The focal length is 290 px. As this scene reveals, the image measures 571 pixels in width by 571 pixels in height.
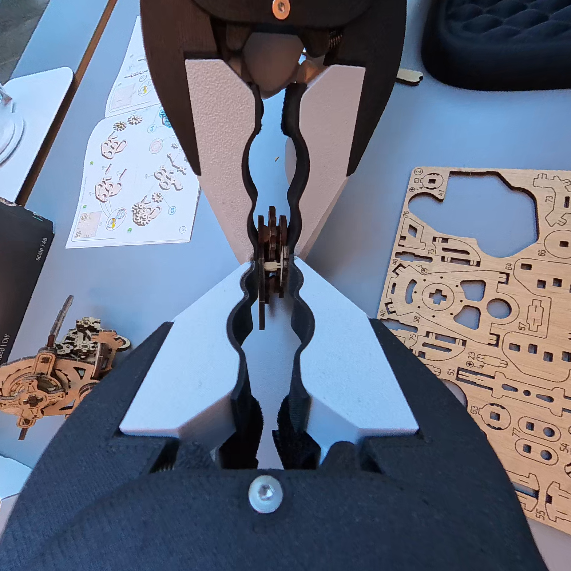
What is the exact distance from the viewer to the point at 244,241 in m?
0.146

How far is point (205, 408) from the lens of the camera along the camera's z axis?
67 millimetres

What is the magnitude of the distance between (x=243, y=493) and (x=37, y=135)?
1.523 feet

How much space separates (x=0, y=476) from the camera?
19.0 centimetres

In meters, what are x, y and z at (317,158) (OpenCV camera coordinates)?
(0.013, -0.055, 0.129)

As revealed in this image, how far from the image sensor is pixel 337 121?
122 mm

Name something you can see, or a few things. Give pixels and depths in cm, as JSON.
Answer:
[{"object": "table", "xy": [379, 152], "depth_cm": 19.9}, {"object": "instruction sheet", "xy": [137, 175], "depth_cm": 26.6}, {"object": "plywood parts sheet", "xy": [515, 337], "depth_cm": 14.4}, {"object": "dark quilted cushion", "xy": [538, 8], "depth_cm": 17.4}]

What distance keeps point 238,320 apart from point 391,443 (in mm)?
58

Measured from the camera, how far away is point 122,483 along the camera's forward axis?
53 mm

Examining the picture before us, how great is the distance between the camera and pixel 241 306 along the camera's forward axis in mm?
101

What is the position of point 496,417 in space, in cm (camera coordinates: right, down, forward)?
(9.7, 6.1, 13.8)

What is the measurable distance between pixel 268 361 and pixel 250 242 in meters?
0.076

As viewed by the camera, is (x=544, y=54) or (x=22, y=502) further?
(x=544, y=54)

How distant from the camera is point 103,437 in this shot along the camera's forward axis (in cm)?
6.1

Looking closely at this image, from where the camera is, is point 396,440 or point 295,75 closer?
point 396,440

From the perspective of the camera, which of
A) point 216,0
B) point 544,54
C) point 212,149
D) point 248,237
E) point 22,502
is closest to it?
point 22,502

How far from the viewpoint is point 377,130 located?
0.672ft

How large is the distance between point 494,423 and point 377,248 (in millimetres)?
104
